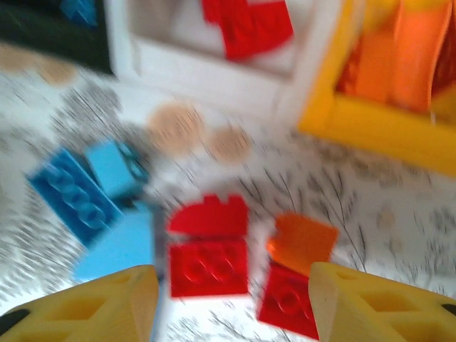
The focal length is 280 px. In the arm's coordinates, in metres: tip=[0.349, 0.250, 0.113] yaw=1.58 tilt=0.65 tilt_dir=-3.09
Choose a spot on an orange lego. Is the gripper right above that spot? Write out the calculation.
Orange lego: pixel (303, 239)
Where the gripper would land: (235, 256)
Gap right in the image ~ 0.040 m
Gap up in the image ~ 0.009 m
Image right, in the arm's axes = (cos(yaw), sin(yaw)) = (cos(1.58), sin(1.58)) = (-0.009, 1.000)
Image up, in the arm's axes = (-sin(yaw), cos(yaw)) = (-1.000, -0.009)
Move = gap right * image right + gap up * image up = 0.040 * (-0.009, 1.000) + 0.009 * (-1.000, -0.009) = (-0.009, 0.040) m
New position = tip + move = (0.349, 0.250) + (-0.009, 0.040) = (0.340, 0.290) m
Length of the move = sqrt((-0.009)**2 + 0.040**2) = 0.041 m
Lined up (within 0.02 m)? 0.041 >= 0.02, so no
